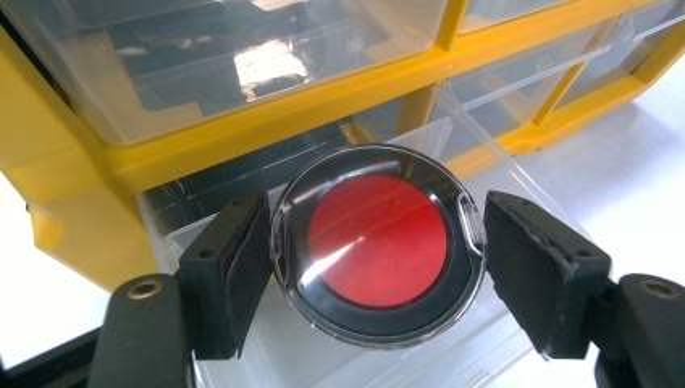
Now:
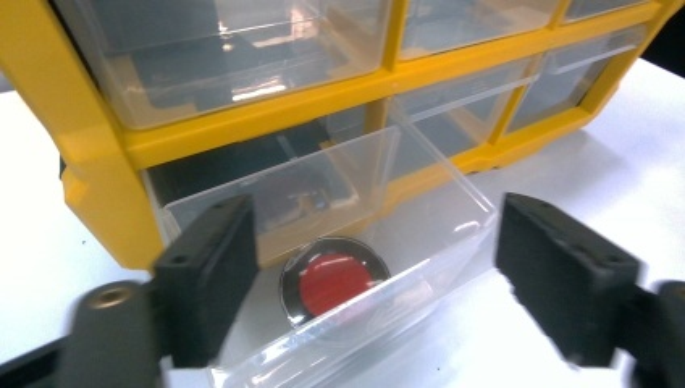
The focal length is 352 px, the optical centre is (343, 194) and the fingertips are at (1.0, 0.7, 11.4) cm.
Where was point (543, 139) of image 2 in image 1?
[592, 116]
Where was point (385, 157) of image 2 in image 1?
[430, 155]
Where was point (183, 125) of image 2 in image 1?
[186, 133]
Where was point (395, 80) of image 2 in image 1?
[450, 60]
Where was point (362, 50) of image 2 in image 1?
[408, 20]
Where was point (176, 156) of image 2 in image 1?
[181, 173]
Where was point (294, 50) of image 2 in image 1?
[314, 18]
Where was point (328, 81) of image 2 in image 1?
[370, 67]
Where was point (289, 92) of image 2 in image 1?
[321, 84]
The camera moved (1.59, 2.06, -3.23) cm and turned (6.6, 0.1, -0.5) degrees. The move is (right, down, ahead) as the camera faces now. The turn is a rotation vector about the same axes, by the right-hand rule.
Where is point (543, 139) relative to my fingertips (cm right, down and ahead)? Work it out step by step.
In image 1: (592, 116)
Lens distortion: small
Without the rotation = (592, 116) rotated by (-6.6, -0.1, 0.5) degrees = (587, 160)
Disparity in x = 587 − 543 = 44 px
Pixels from centre = 587 − 343 = 244 px
Depth = (focal length × move right − pixels from centre × move ahead) ÷ disparity = (352 × 1.59 − 244 × (-3.23)) ÷ 44 = (559.68 − (-788.12)) ÷ 44 = 1347.8 ÷ 44 = 30.6 cm
Right of the camera ≈ 17.6 cm
Down from the camera ≈ -4.8 cm
Offset = (right, down, depth) − fingertips = (17.6, -4.8, 30.6) − (1.0, 0.7, 11.4) = (16.6, -5.5, 19.2) cm
If I closed now, would that point be between the fingertips? no
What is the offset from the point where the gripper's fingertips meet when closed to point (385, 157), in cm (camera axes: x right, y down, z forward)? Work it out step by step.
In image 1: (430, 155)
Lens distortion: small
Without the rotation = (430, 155) rotated by (-6.6, -0.1, 0.5) degrees = (429, 196)
Disparity in x = 429 − 385 = 44 px
Pixels from centre = 429 − 343 = 86 px
Depth = (focal length × move right − pixels from centre × move ahead) ÷ disparity = (352 × 1.59 − 86 × (-3.23)) ÷ 44 = (559.68 − (-277.78)) ÷ 44 = 837.46 ÷ 44 = 19.0 cm
Right of the camera = (x − centre x) × depth ÷ focal length = (385 − 343) × 19.0 ÷ 352 = 2.3 cm
Down from the camera = (y − centre y) × depth ÷ focal length = (157 − 194) × 19.0 ÷ 352 = -2.0 cm
Offset = (right, down, depth) − fingertips = (2.3, -2.0, 19.0) − (1.0, 0.7, 11.4) = (1.3, -2.7, 7.6) cm
If I closed now, would that point be between the fingertips? no
